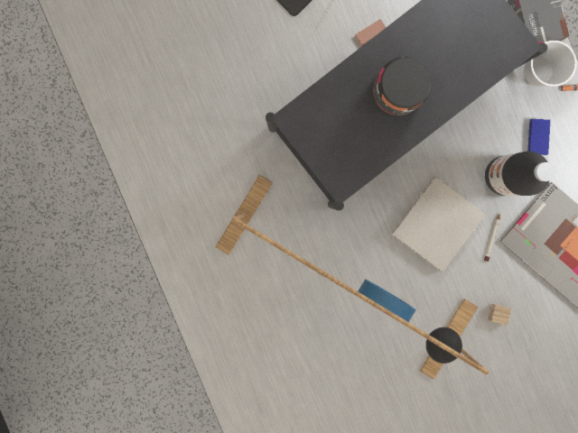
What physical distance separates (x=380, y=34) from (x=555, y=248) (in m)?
0.558

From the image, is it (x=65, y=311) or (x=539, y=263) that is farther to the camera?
(x=65, y=311)

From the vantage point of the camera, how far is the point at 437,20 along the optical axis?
5.285ft

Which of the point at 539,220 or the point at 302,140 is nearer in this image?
the point at 302,140

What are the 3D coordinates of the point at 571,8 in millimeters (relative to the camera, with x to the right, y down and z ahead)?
(760, -561, 2672)

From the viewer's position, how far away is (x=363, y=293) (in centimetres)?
155.7

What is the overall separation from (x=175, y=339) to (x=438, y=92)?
132.3 centimetres

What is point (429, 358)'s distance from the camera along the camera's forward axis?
6.118ft

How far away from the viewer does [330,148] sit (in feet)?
5.298

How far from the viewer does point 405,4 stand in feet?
6.112

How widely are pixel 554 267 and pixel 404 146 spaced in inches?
17.63

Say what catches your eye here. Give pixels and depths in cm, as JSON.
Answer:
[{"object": "bottle", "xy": [518, 174], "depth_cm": 165.2}]

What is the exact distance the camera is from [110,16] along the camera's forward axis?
186.3 cm

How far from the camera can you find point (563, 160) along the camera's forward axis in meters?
1.869

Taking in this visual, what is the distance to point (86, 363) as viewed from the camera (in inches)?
105.95

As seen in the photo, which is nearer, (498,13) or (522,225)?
(498,13)

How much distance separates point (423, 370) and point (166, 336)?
1011 millimetres

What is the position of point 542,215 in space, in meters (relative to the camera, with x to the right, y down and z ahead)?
(0.474, -0.003, 1.858)
